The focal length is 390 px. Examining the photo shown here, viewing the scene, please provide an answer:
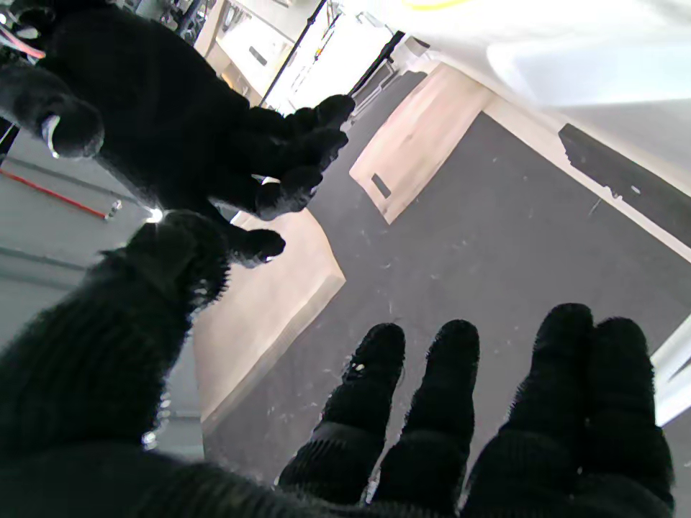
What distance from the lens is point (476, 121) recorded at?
69.4 centimetres

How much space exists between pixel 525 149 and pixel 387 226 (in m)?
0.287

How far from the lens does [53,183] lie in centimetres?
311.2

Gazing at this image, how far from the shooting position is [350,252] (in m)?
0.827

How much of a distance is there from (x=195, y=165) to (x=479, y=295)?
0.471 metres

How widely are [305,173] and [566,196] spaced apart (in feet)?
1.522

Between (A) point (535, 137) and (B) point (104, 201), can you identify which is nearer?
(A) point (535, 137)

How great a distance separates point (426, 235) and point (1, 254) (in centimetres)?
294.8

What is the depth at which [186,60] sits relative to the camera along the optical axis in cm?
23.8

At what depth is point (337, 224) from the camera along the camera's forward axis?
88.5 cm

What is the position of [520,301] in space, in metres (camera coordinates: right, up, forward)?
(0.255, -0.062, 0.544)

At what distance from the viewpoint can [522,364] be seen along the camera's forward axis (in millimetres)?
518

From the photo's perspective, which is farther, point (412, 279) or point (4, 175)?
point (4, 175)

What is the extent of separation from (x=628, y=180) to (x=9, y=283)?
3.121 metres

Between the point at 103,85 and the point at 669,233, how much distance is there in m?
0.565

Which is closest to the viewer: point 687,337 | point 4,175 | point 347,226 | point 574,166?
point 687,337

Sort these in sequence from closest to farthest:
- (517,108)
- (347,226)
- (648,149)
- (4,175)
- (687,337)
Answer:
1. (687,337)
2. (648,149)
3. (517,108)
4. (347,226)
5. (4,175)

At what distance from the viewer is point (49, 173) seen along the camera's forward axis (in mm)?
3163

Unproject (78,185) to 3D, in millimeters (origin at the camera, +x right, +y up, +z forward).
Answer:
(-1988, 548, 3182)

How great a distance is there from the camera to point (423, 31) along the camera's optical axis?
69.2 cm

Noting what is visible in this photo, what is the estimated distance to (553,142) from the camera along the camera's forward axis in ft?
1.897

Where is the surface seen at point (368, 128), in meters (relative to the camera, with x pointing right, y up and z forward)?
(0.056, 0.301, 0.907)
